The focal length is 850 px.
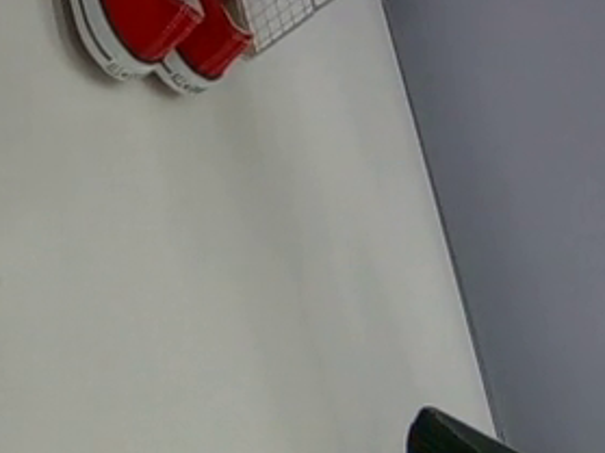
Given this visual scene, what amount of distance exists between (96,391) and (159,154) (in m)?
0.20

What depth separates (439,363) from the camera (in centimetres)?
85.5

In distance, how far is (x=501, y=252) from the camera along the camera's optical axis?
104.3 cm

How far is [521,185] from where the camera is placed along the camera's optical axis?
1.05m

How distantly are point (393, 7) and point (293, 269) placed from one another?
1.978 feet

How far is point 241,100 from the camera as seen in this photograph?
2.452 ft

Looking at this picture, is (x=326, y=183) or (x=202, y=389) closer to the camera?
(x=202, y=389)

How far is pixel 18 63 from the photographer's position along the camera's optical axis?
1.786 feet

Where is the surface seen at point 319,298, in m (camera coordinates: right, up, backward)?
(0.013, -0.061, -0.726)

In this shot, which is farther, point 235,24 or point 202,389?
point 235,24

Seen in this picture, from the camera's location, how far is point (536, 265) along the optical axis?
1.02 m

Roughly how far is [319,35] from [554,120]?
30.2 centimetres

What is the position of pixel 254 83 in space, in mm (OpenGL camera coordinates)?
(-45, 126, -776)

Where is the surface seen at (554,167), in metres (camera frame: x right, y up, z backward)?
(0.279, 0.063, -1.028)

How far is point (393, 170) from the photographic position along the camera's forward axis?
37.10 inches

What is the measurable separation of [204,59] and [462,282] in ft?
1.79

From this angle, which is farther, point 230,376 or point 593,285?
point 593,285

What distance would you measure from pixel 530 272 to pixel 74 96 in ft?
2.03

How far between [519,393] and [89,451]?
0.65 metres

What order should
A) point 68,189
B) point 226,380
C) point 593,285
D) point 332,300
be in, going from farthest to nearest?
point 593,285
point 332,300
point 226,380
point 68,189

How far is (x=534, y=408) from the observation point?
98.4cm

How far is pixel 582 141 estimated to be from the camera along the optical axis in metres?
1.01

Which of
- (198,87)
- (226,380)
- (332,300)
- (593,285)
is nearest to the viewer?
(226,380)
